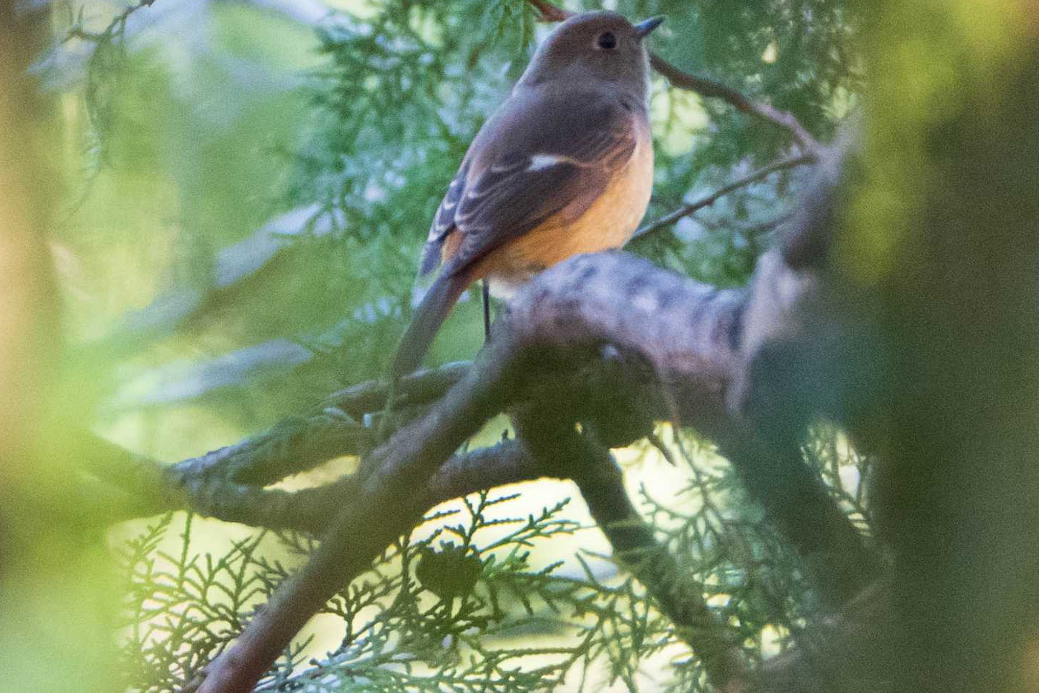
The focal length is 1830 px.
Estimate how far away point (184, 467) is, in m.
0.402
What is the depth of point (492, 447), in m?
0.395
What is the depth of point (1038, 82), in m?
0.290
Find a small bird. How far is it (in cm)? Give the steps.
Pixel: (545, 171)
Edge pixels: (401, 374), (654, 18)
Span in the image = sqrt((654 - 401)^2 + (374 - 18)^2) = 437 px
Actual span: about 13.8 cm
Depth = focal length * actual span / span in the image = 1830 * 13.8 / 437 = 57.8 cm
